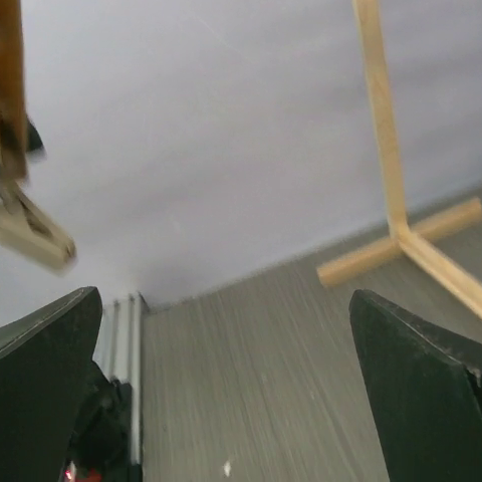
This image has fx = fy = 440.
Lateral shift needed to align the end effector with the clip at (16, 229)?
Left by 3.5 inches

if the hand moves 1.1 inches straight ahead, does it still fall short of the clip at (16, 229)
True or false?
True

